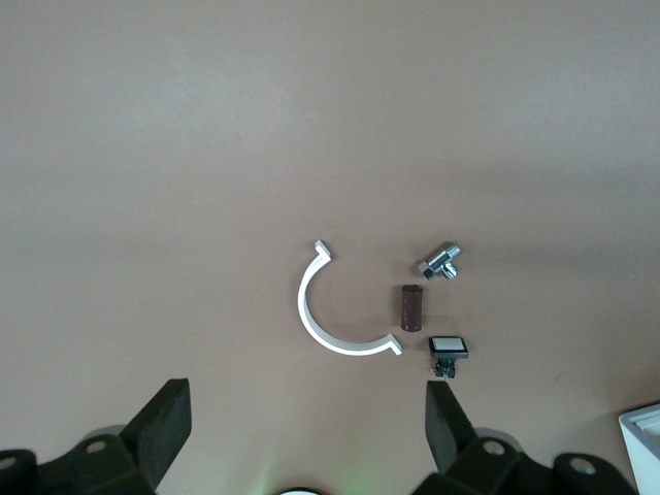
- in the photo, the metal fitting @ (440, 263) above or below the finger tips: Above
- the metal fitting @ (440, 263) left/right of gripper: Right
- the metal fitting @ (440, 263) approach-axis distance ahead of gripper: 14.6 inches
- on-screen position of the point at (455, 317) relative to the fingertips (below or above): Above
